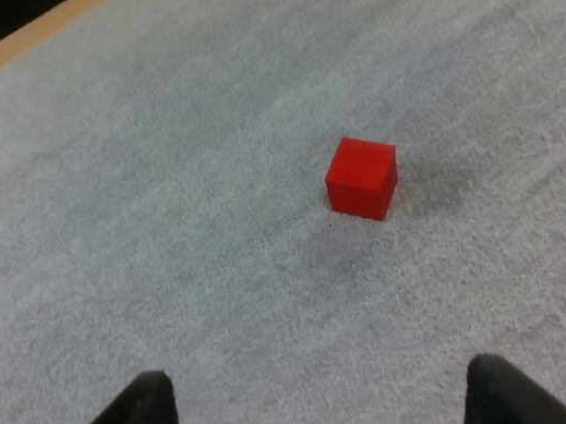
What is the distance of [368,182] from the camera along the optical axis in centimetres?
44.0

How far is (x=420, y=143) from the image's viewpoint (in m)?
0.50

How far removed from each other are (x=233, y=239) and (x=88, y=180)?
140mm

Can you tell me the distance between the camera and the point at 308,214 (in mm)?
480

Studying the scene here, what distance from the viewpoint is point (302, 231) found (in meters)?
0.47

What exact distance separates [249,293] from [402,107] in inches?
7.53

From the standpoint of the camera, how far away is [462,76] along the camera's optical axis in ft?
1.71

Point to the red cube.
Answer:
(361, 178)

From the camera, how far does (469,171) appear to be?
0.47 meters

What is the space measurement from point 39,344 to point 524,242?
0.33m

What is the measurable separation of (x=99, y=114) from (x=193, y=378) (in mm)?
261

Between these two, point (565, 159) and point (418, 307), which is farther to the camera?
point (565, 159)

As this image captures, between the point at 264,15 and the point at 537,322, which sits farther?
the point at 264,15

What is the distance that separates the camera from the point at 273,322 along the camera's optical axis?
43.9 cm

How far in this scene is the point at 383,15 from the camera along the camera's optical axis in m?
0.58

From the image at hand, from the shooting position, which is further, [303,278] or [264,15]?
[264,15]

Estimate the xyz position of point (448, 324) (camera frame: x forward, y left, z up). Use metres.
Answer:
(0.416, -0.104, -0.070)

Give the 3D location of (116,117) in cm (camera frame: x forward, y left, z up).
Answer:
(57.0, 14.2, 8.1)
